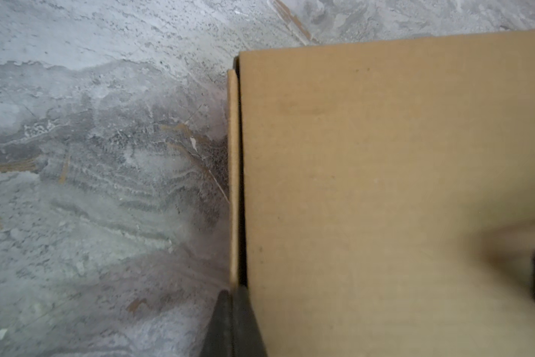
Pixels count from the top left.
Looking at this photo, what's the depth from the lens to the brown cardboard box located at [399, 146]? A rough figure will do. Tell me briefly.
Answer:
Around 0.11 meters.
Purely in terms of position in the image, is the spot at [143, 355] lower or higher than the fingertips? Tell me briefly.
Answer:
The spot at [143, 355] is lower in the image.
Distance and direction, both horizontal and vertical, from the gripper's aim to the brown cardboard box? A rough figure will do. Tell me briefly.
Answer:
Shift 0.07 meters to the right and 0.04 meters up.
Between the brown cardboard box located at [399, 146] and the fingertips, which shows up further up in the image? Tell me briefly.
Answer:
The brown cardboard box located at [399, 146] is further up in the image.
